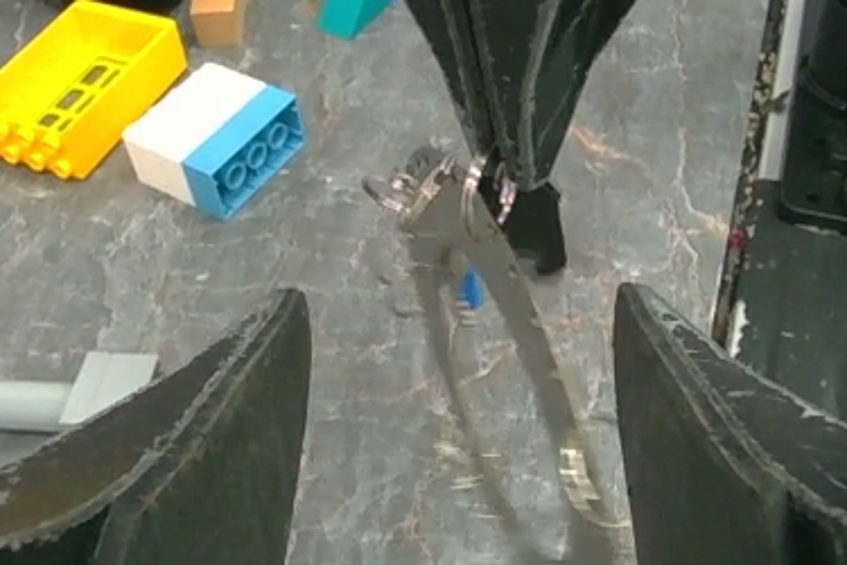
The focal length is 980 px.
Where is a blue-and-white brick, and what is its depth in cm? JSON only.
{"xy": [220, 134], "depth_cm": 46.3}
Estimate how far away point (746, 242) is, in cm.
44.6
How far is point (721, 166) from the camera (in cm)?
48.1
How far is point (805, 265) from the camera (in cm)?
43.3
